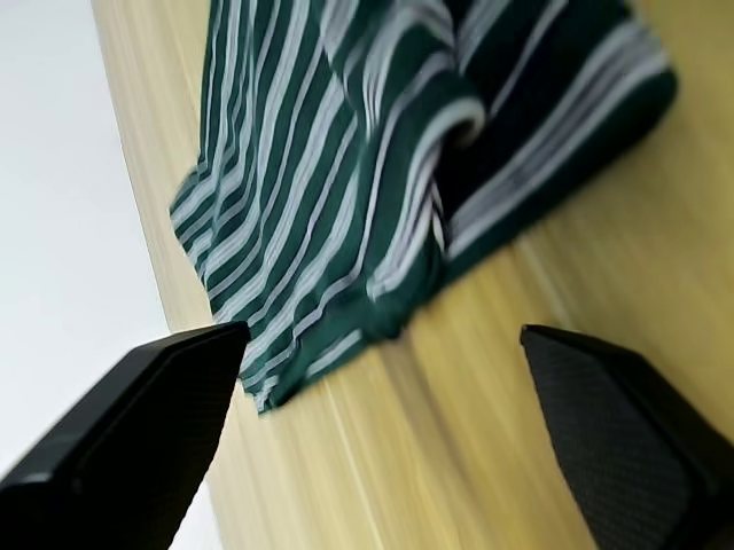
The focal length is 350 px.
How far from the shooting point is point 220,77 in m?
0.241

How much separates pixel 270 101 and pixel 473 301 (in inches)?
6.25

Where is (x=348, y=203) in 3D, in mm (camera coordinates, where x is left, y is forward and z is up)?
(12, 150, 40)

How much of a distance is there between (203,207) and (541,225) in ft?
0.900

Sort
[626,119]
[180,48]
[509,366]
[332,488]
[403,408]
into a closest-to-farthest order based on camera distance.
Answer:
[626,119] → [509,366] → [403,408] → [332,488] → [180,48]

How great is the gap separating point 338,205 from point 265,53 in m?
0.100

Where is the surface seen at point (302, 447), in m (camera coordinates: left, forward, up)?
(0.047, 0.225, -0.098)

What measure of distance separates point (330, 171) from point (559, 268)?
0.356 feet

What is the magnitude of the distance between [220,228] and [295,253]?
106 mm

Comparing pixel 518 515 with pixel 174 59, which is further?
pixel 174 59

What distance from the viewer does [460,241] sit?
0.110 metres

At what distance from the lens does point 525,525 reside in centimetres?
10.7

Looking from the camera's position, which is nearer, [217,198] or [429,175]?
[429,175]

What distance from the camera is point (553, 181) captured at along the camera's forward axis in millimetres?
87

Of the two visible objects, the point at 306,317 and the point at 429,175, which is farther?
the point at 306,317

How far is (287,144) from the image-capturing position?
18.3 centimetres

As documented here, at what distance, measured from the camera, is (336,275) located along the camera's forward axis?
0.539 ft

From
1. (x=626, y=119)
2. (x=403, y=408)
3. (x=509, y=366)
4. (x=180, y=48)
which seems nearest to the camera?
(x=626, y=119)

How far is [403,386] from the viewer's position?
14.3cm

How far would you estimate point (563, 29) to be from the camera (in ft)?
0.264

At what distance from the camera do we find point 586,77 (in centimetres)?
7.9

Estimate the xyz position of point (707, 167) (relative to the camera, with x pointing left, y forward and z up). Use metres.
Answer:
(-0.063, 0.066, 0.025)

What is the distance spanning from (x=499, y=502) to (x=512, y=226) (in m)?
0.088
